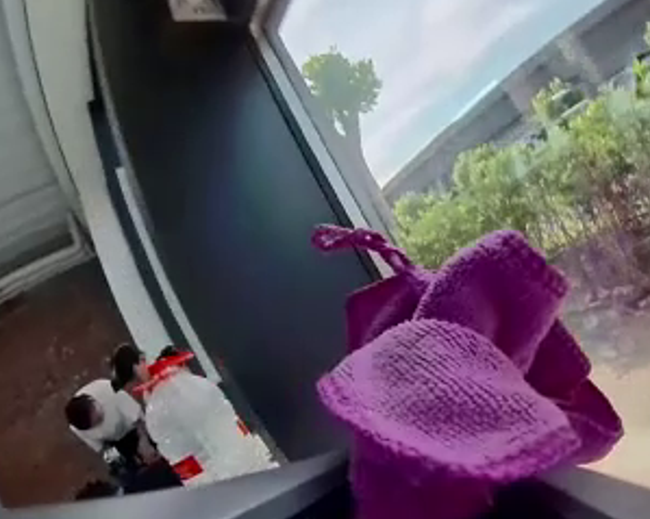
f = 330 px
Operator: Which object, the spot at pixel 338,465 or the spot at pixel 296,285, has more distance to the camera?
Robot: The spot at pixel 296,285.
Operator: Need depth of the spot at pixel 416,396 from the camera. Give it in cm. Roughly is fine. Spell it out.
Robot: Seven centimetres.
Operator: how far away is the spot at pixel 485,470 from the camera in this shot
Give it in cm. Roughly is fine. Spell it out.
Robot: Five centimetres.
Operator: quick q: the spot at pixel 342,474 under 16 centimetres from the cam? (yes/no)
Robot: Yes.
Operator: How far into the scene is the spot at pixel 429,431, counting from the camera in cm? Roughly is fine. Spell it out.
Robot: Six centimetres.
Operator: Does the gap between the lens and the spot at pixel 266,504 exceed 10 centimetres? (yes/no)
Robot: No.
